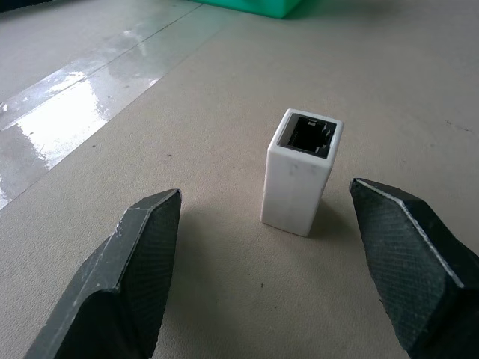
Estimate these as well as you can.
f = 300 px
Prompt: What's the minimum gripper opening that fits around the white coupler?
(1) 1.2 inches
(2) 0.7 inches
Response: 2

Prompt: What's the span of the white coupler along its longest direction?
(1) 0.9 inches
(2) 4.6 inches
(3) 2.7 inches
(4) 1.5 inches
Response: 4

